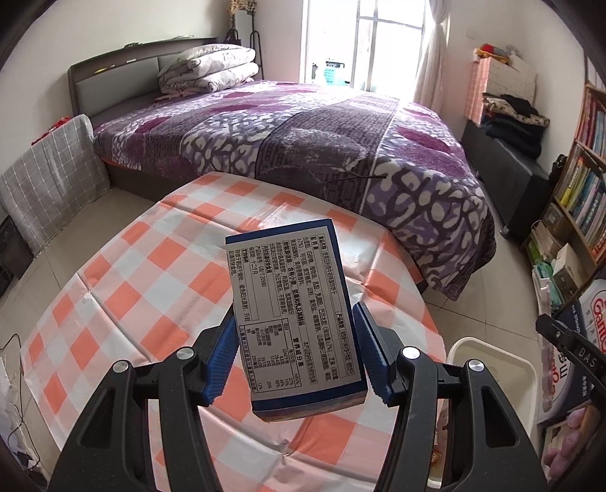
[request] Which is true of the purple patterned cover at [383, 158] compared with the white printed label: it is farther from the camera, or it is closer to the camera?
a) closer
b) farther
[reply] b)
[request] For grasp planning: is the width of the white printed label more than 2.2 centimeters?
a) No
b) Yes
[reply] b)
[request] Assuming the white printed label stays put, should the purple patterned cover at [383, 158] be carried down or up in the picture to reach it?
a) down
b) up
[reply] a)
